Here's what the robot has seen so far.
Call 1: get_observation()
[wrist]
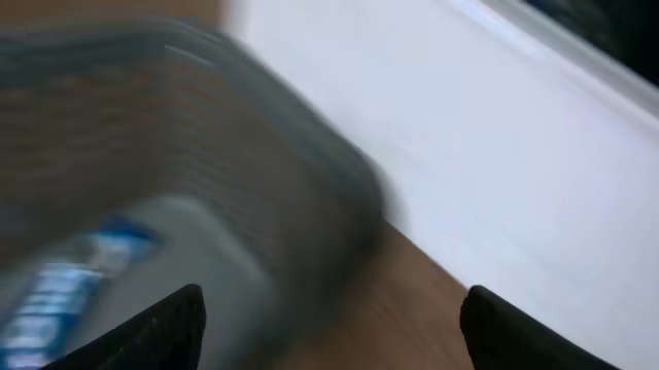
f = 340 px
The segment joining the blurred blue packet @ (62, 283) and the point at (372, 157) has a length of 452mm.
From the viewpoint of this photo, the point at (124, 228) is 418mm away.
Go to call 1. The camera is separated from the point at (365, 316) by 501mm.
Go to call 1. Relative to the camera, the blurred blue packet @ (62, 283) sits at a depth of 363mm.
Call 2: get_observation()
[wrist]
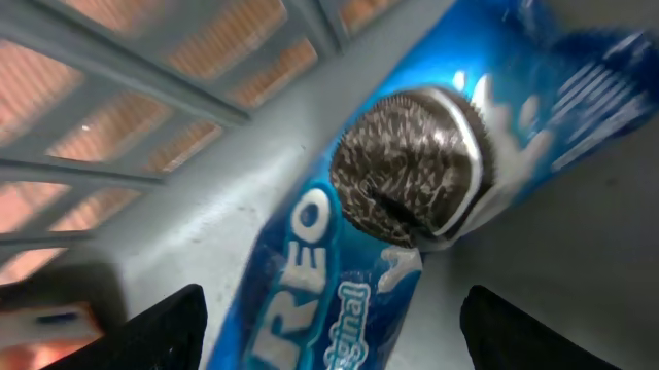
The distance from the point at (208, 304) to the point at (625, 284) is 130mm.
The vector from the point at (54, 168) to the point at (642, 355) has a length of 164mm.
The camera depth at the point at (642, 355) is 91mm.
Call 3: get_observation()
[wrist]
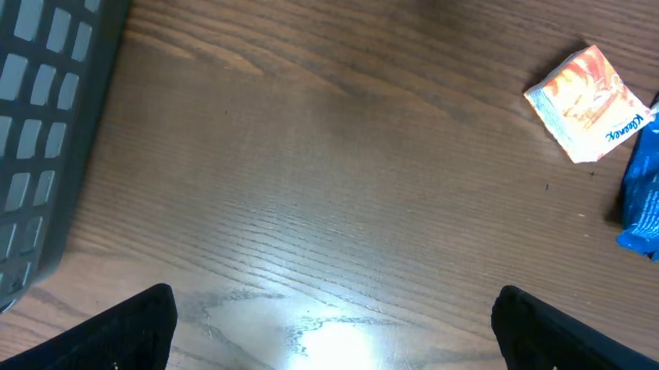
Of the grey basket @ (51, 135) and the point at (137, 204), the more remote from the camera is the point at (137, 204).
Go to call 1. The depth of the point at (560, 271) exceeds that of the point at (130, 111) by 128mm.
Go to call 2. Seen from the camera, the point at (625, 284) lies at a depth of 92mm.
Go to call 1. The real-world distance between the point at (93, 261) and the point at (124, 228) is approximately 49mm.
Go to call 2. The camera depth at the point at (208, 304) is 120mm.
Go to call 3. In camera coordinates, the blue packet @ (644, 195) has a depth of 268mm.
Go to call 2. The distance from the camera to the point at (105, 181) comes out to 98mm.
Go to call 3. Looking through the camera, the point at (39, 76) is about 208mm away.
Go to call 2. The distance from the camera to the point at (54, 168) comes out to 83mm.
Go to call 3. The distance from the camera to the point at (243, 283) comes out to 299mm.
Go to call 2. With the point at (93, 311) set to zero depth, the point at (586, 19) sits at -34mm.
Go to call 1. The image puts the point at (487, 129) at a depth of 434mm.
